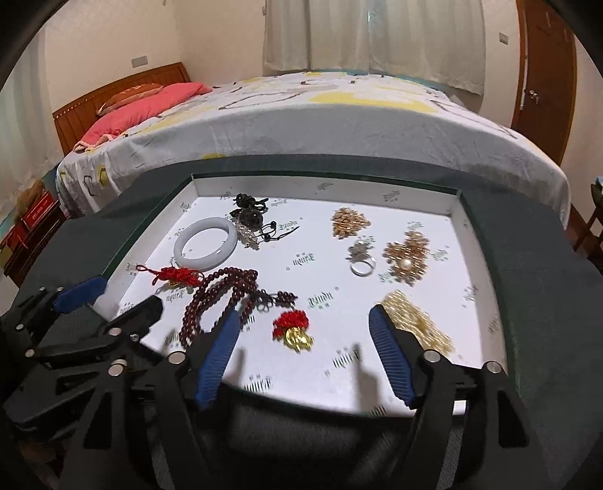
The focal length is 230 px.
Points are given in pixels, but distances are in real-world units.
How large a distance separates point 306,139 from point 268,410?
0.401 meters

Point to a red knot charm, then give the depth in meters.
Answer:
[177,277], 0.179 meters

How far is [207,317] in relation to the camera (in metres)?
0.161

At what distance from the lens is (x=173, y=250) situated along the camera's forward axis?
20.9cm

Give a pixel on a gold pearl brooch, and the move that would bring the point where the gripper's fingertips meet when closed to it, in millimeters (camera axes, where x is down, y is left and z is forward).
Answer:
(407, 256), offset (-33, -82, 45)

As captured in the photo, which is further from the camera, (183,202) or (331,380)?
(183,202)

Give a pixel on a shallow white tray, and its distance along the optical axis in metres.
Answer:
(456, 204), 0.206 metres

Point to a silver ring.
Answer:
[362, 264]

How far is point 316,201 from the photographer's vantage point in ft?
0.826

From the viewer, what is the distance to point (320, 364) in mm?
135

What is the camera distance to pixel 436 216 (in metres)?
0.222

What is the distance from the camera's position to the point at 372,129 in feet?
1.123

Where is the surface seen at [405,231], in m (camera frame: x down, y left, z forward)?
(-0.021, -0.099, 0.211)

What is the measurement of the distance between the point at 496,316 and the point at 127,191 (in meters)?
0.621

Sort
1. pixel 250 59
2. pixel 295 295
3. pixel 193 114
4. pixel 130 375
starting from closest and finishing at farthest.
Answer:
pixel 130 375 < pixel 295 295 < pixel 193 114 < pixel 250 59

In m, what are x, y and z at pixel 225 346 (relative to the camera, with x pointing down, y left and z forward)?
(0.042, 0.035, 0.094)

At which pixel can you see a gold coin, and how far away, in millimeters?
(294, 330), 148 millimeters

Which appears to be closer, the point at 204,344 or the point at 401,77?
the point at 204,344

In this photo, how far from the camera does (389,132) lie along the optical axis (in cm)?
33.6

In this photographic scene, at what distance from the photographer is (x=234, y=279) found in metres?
0.175

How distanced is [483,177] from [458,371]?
1.355ft

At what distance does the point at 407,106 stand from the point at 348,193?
273mm

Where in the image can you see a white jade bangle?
(205, 245)
